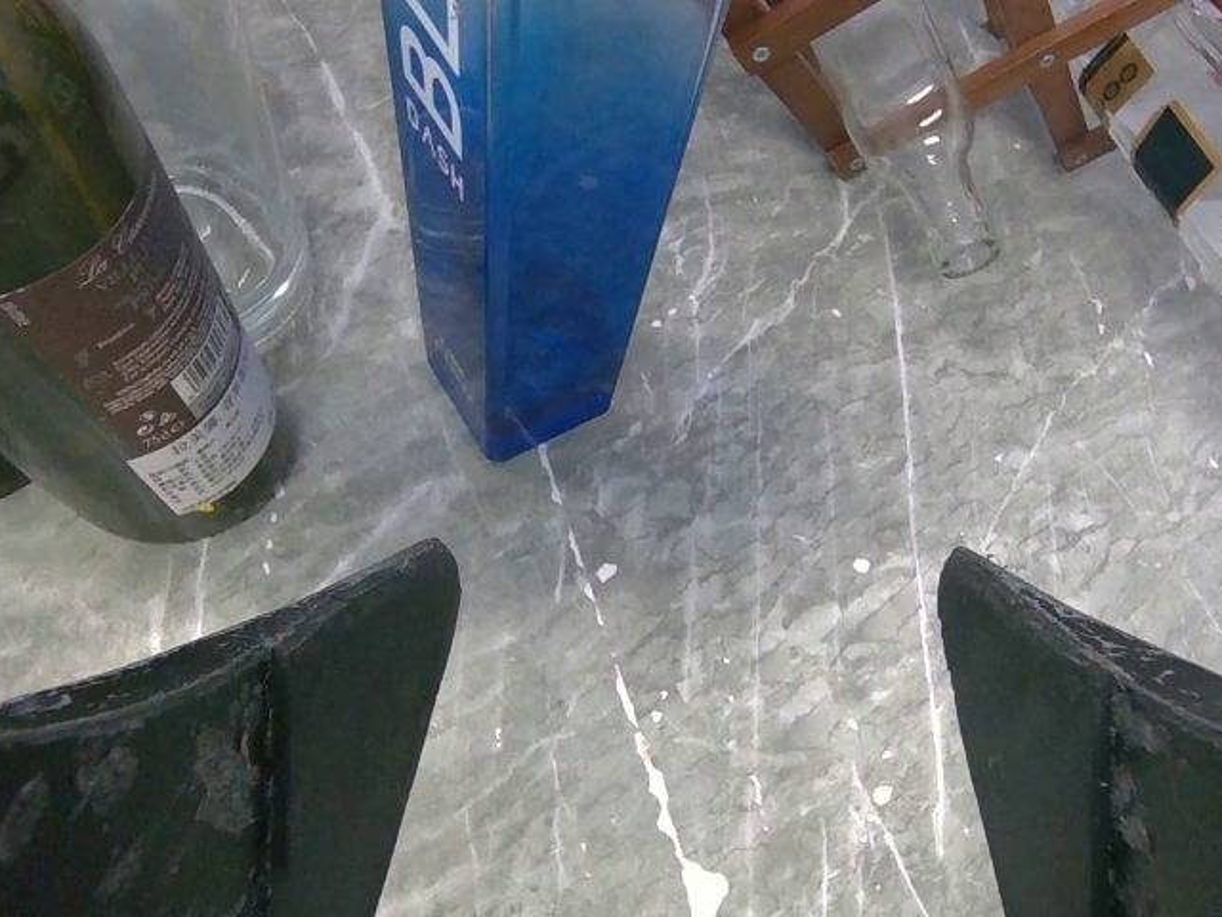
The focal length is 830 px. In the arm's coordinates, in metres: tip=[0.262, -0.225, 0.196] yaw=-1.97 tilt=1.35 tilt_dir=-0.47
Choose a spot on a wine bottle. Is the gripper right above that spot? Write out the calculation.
Wine bottle: at (86, 348)
Where the gripper would land: (573, 718)
Offset right in the image ≈ -0.132 m
Offset up in the image ≈ 0.055 m
Image right, in the arm's axes = (cos(yaw), sin(yaw)) = (cos(-1.97), sin(-1.97)) = (-0.389, -0.921)
Image up, in the arm's axes = (-sin(yaw), cos(yaw)) = (0.921, -0.389)
Move = offset right · image right + offset up · image up = -0.132 · (-0.389, -0.921) + 0.055 · (0.921, -0.389) = (0.102, 0.100) m
Target = tip + move = (0.262, -0.225) + (0.102, 0.100) = (0.364, -0.125) m
Length of the move = √(0.102² + 0.100²) = 0.143 m
Lined up (within 0.02 m)? 0.143 ≥ 0.02, so no
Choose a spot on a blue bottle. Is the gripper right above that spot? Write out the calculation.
Blue bottle: at (548, 86)
Where the gripper would land: (573, 718)
Offset right in the image ≈ -0.037 m
Offset up in the image ≈ 0.101 m
Image right, in the arm's axes = (cos(yaw), sin(yaw)) = (cos(-1.97), sin(-1.97)) = (-0.389, -0.921)
Image up, in the arm's axes = (-sin(yaw), cos(yaw)) = (0.921, -0.389)
Move = offset right · image right + offset up · image up = -0.037 · (-0.389, -0.921) + 0.101 · (0.921, -0.389) = (0.107, -0.005) m
Target = tip + move = (0.262, -0.225) + (0.107, -0.005) = (0.369, -0.230) m
Length of the move = √(0.107² + (-0.005)²) = 0.107 m
Lined up (within 0.02 m)? 0.107 ≥ 0.02, so no
